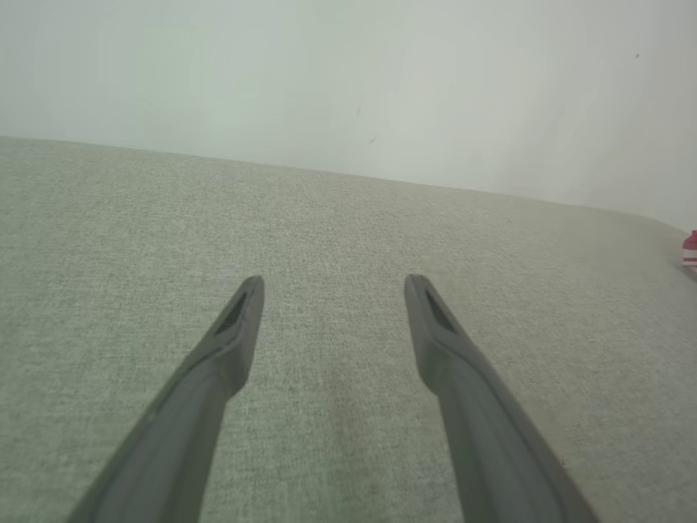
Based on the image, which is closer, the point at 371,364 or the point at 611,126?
the point at 371,364

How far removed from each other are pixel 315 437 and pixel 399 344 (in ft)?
0.195

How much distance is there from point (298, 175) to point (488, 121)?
0.356m

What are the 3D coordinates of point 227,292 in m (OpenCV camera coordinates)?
(-0.055, 0.014, 0.158)

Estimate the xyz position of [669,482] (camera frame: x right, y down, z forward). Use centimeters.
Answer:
(13.5, 9.3, 14.1)

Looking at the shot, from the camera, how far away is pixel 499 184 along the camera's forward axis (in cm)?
59.8

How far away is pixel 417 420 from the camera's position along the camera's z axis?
13.2 cm

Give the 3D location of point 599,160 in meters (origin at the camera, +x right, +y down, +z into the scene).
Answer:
(0.435, -0.176, 0.622)

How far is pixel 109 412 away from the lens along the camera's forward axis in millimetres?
104

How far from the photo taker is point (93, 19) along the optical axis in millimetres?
345

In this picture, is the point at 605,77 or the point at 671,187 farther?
the point at 671,187

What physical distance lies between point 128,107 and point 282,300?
1.254 ft

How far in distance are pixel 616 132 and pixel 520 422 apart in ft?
2.360

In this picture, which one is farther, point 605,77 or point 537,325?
point 605,77

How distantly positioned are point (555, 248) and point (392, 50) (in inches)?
12.30

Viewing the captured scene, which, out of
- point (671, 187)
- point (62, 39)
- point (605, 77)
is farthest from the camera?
point (671, 187)

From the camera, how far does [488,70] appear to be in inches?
19.17

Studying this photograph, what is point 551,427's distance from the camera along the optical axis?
146mm

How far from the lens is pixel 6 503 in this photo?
80 mm

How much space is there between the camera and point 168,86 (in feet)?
1.304

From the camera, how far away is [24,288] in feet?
0.429

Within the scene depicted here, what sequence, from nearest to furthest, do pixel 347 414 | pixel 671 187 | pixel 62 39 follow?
pixel 347 414
pixel 62 39
pixel 671 187

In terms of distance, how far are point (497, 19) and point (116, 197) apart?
1.612ft
